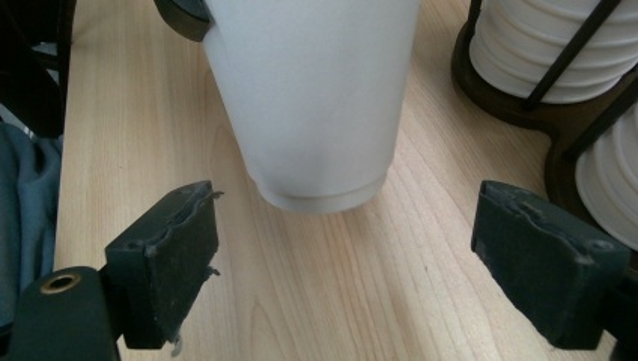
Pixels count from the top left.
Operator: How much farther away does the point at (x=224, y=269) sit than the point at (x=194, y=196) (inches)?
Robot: Approximately 4.3in
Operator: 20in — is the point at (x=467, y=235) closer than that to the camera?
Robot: Yes
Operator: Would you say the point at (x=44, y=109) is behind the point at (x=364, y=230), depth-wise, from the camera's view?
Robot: Yes
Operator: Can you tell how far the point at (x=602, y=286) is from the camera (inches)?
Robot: Approximately 2.4in
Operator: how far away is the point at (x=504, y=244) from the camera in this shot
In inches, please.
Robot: Approximately 3.2in
